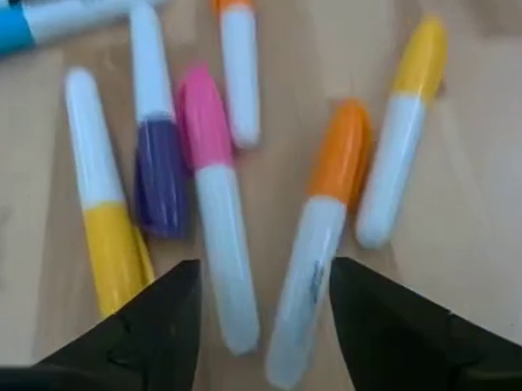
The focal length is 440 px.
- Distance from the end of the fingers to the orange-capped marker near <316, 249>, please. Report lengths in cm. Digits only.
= 1.8
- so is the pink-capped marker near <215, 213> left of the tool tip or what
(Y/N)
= Y.
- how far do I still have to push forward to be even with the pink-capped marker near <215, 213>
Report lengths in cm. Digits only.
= 1.8
